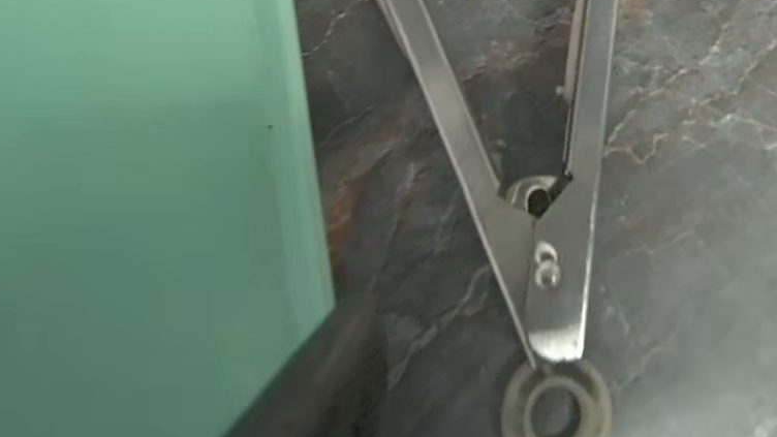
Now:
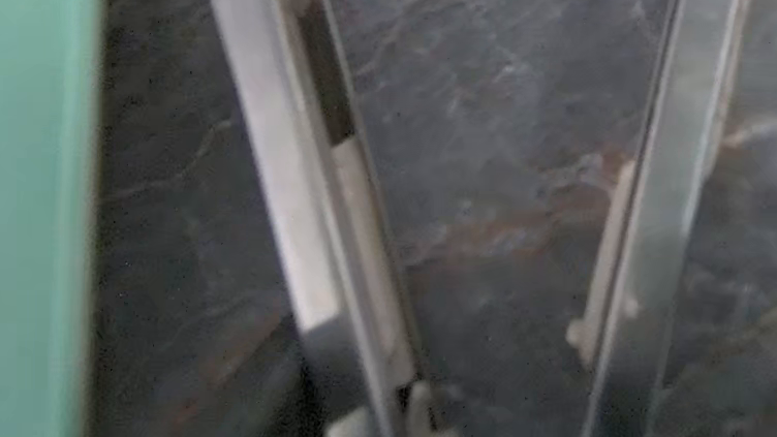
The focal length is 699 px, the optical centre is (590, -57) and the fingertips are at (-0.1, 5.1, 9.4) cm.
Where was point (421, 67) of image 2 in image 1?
out of view
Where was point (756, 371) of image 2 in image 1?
[666, 108]
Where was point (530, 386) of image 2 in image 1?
[541, 132]
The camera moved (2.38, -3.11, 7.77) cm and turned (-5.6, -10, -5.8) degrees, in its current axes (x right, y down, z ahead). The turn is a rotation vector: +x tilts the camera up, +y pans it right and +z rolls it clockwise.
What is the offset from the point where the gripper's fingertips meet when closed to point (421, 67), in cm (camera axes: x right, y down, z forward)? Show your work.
Match in image 1: out of view, so can't triangulate
Depth by eye ~ 10.8 cm
Right of the camera = (x - centre x) * depth / focal length = (421 - 590) * 10.8 / 699 = -2.6 cm
Down from the camera = (y - centre y) * depth / focal length = (67 - (-57)) * 10.8 / 699 = 1.9 cm
From the fingertips = (right, down, depth) - fingertips = (-2.6, 1.9, 10.8) - (-0.1, 5.1, 9.4) = (-2.5, -3.2, 1.4) cm
If I closed now, would that point be between the fingertips? no
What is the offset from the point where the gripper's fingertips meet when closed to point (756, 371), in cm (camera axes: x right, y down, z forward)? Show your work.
Match in image 1: (666, 108)
Lens distortion: small
Corrected for the turn = (666, 108) rotated by (5.6, 10, 5.8) degrees = (776, 55)
Disparity in y = 55 - 371 = -316 px
Pixels from centre = 55 - (-57) = 112 px
Depth = (focal length * move down - pixels from centre * move ahead) / disparity = (699 * (-3.11) - 112 * 7.77) / (-316) = (-2173.89 - 870.24) / (-316) = -3044.13 / (-316) = 9.6 cm
Right of the camera ~ 2.3 cm
Down from the camera ~ 5.5 cm
From the fingertips = (right, down, depth) - fingertips = (2.3, 5.5, 9.6) - (-0.1, 5.1, 9.4) = (2.4, 0.4, 0.2) cm
If I closed now, would that point be between the fingertips? maybe
